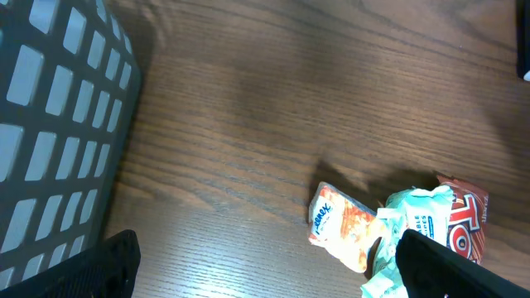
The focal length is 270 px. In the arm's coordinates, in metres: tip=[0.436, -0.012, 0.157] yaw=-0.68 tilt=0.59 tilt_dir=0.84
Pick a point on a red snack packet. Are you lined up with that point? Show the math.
Red snack packet: pixel (466, 238)
Going straight down, the gripper lands at: (259, 207)
Gap right in the image ≈ 0.186 m
Gap up in the image ≈ -0.025 m
Image right, in the arm's axes = (cos(yaw), sin(yaw)) = (cos(-0.68), sin(-0.68)) = (0.778, -0.629)
Image up, in the arm's axes = (-sin(yaw), cos(yaw)) = (0.629, 0.778)
Move = gap right · image right + gap up · image up = 0.186 · (0.778, -0.629) + (-0.025) · (0.629, 0.778) = (0.129, -0.136) m
New position = tip + move = (0.436, -0.012) + (0.129, -0.136) = (0.565, -0.148) m
Length of the move = √(0.129² + (-0.136)²) = 0.187 m
Lined up (within 0.02 m)? 0.187 ≥ 0.02, so no
